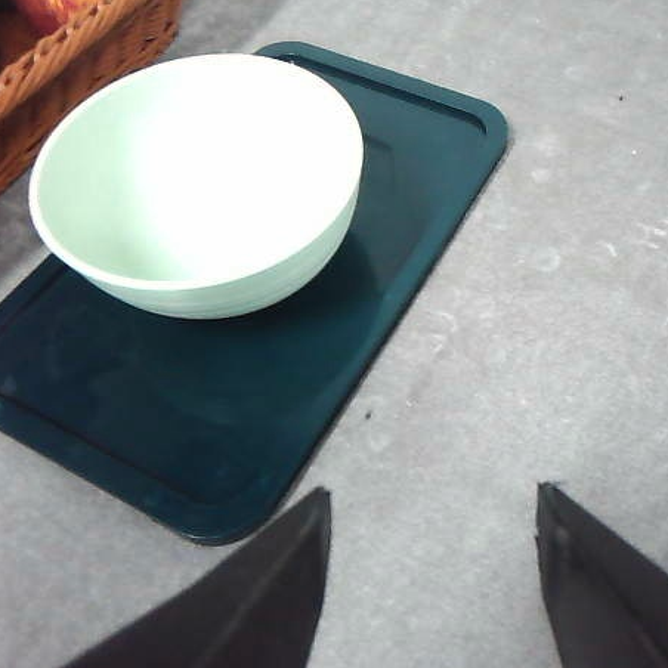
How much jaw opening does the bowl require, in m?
0.12 meters
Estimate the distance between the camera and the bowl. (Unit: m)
0.32 meters
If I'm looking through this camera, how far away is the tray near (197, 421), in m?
0.28 meters
